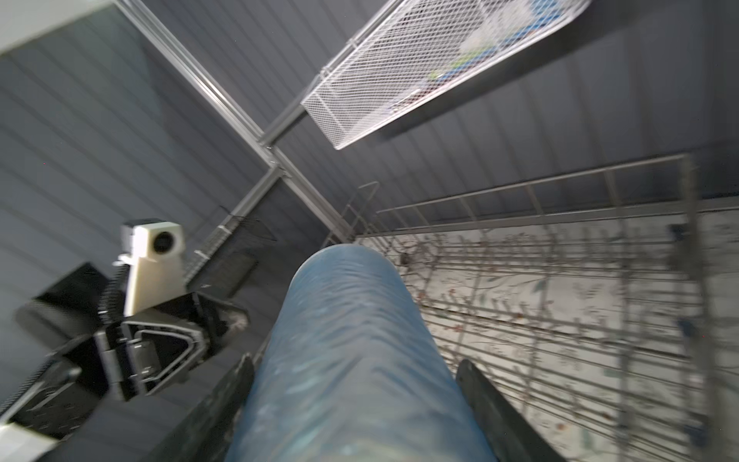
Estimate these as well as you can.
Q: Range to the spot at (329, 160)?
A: The camera sees the spot at (329, 160) at a depth of 31.2 inches.
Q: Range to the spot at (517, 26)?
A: The camera sees the spot at (517, 26) at a depth of 10.1 inches.
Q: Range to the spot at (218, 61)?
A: The camera sees the spot at (218, 61) at a depth of 27.5 inches.
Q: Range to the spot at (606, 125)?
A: The camera sees the spot at (606, 125) at a depth of 15.1 inches.
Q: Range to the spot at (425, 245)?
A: The camera sees the spot at (425, 245) at a depth of 27.7 inches.
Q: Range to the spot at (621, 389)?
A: The camera sees the spot at (621, 389) at a depth of 12.1 inches.
